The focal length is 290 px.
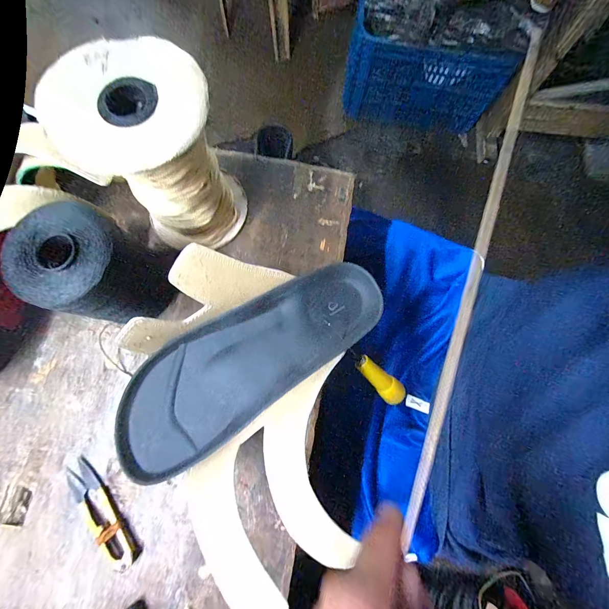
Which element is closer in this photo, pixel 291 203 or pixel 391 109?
pixel 291 203

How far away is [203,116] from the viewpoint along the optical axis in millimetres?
187

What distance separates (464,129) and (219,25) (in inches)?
40.02

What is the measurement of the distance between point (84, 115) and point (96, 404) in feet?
0.810

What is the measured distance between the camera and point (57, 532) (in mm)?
260

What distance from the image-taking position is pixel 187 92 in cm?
18.9

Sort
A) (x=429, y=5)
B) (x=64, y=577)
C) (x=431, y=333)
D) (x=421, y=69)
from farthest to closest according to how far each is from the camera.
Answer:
(x=421, y=69) → (x=429, y=5) → (x=431, y=333) → (x=64, y=577)

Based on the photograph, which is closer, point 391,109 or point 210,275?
point 210,275

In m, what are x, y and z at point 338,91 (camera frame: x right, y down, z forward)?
(0.128, -0.790, 1.077)

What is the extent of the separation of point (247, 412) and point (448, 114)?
1.229 metres

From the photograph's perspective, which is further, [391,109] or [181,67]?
[391,109]

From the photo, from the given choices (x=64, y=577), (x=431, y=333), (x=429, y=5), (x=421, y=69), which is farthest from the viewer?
(x=421, y=69)

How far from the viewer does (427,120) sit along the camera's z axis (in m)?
1.069

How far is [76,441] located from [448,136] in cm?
134.7

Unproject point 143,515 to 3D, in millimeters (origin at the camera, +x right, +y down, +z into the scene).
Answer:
(-147, 192, 265)

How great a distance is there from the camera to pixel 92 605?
25.0 cm

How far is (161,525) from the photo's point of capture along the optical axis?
10.32 inches

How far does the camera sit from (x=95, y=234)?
8.21 inches

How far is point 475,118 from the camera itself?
3.335 feet

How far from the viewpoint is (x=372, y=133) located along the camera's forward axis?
3.785 feet

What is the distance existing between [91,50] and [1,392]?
0.309 metres

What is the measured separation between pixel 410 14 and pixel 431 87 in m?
0.223

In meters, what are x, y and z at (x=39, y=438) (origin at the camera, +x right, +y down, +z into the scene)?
(-0.251, 0.127, 0.275)
